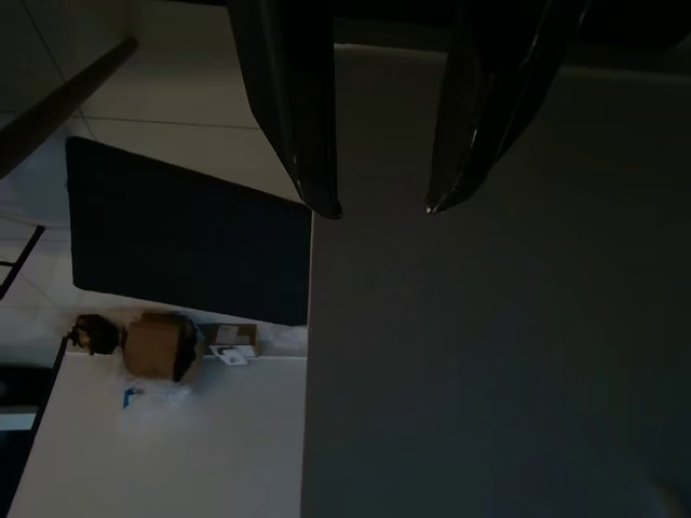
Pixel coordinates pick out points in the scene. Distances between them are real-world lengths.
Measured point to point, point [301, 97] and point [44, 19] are 1.09 meters apart.
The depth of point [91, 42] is 0.89 meters.
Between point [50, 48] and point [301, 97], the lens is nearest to point [301, 97].
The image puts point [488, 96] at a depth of 0.07 meters.
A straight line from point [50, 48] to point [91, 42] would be 0.09 meters long.
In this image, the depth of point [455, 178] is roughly 0.09 meters.
